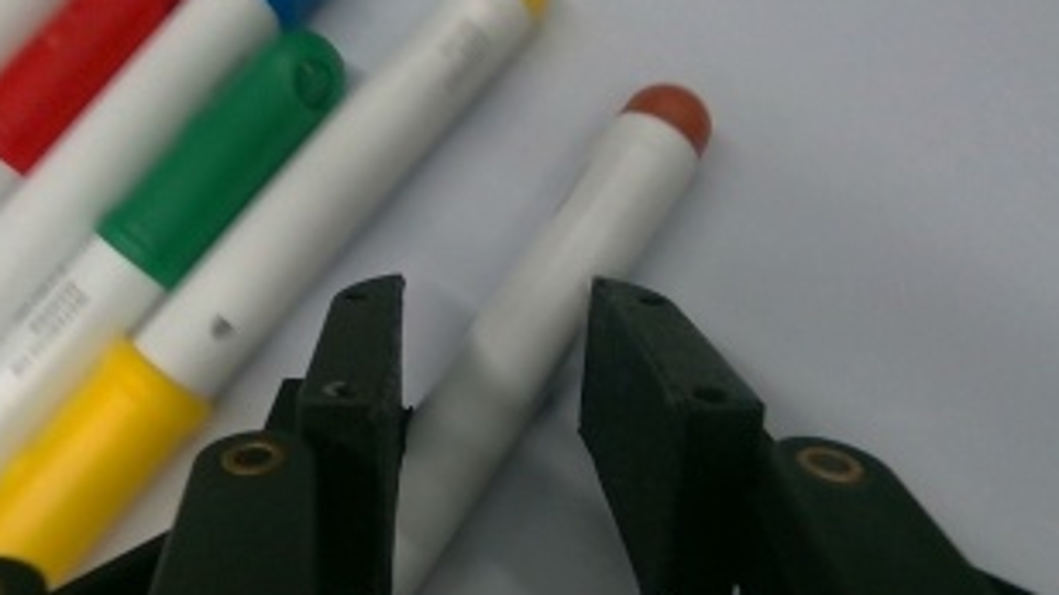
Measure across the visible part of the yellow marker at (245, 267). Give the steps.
Actual span ≈ 1.5 cm
Endpoints: (216, 242), (289, 305)
Span in pixels = √((289 − 216)² + (305 − 242)²) = 96 px
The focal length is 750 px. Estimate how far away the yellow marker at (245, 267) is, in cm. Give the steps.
Distance from the camera = focal length × actual span ÷ span in pixels = 750 × 1.5 ÷ 96 = 11.7 cm
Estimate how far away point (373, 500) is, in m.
0.07
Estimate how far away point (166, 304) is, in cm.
11.2
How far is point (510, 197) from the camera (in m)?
0.13
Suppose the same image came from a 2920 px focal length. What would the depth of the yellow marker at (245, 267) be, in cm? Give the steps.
Distance from the camera = focal length × actual span ÷ span in pixels = 2920 × 1.5 ÷ 96 = 45.6 cm
